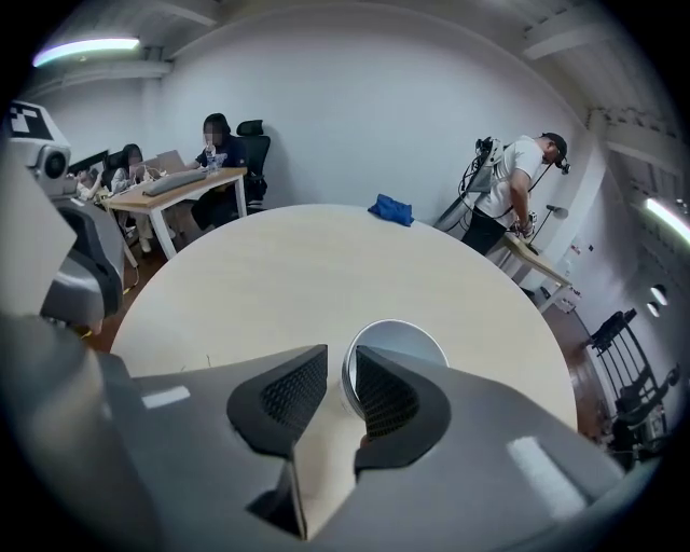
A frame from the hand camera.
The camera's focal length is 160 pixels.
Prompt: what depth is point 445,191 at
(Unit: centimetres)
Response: 128.3 centimeters

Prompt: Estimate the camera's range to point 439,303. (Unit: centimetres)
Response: 22.4 centimeters

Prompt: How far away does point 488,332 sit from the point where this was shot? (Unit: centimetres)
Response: 19.5 centimeters

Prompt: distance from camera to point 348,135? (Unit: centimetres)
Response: 115.8 centimeters

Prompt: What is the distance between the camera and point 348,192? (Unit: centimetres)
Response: 148.1 centimeters

